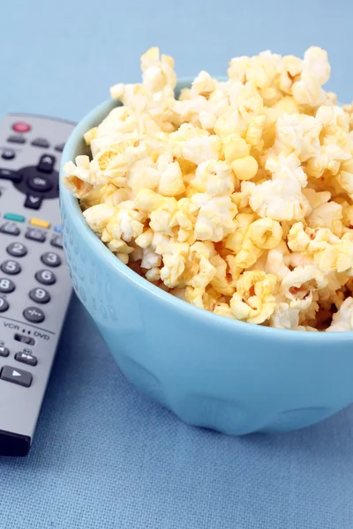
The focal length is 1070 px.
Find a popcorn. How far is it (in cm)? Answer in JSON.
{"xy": [280, 190], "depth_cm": 44.2}
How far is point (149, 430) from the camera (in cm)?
50.9
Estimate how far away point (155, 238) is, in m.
0.447
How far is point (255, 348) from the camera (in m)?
0.426
